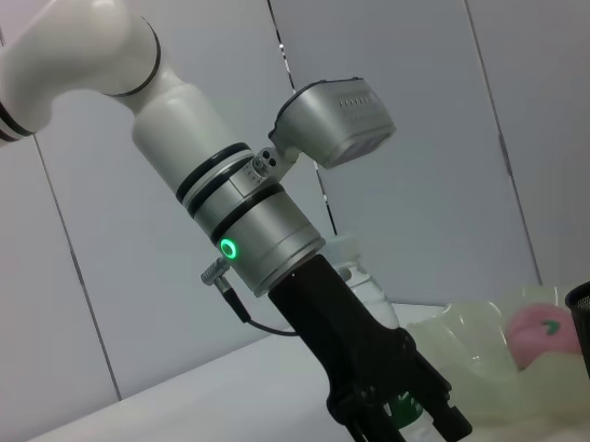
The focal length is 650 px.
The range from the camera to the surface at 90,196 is 90.5 centimetres.
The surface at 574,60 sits 61.5 centimetres from the camera.
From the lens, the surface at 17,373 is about 85.7 centimetres away.
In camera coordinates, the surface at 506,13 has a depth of 66.5 centimetres.
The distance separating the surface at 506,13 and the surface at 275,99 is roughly 44.8 centimetres.
